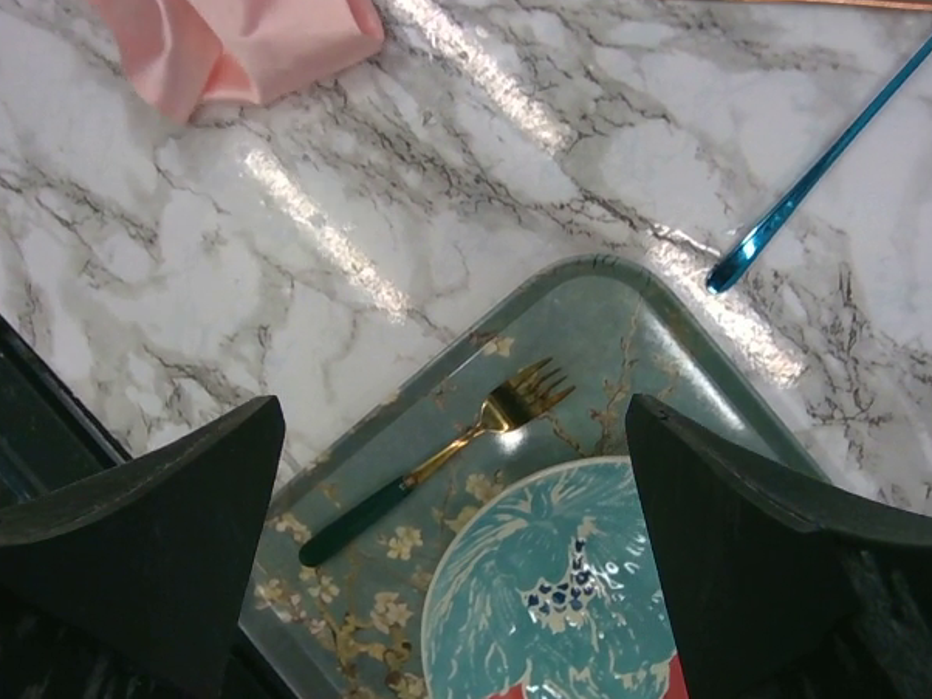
(1) Say whether the utensil at 525,395 is left of the gripper.
Solution: nope
(2) Is the napkin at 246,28 less than 200 millimetres away from the gripper tips or not?
Solution: nope
(3) Tell me the distance from the camera to the utensil at 525,395. Use millimeters.
Solution: 313 millimetres
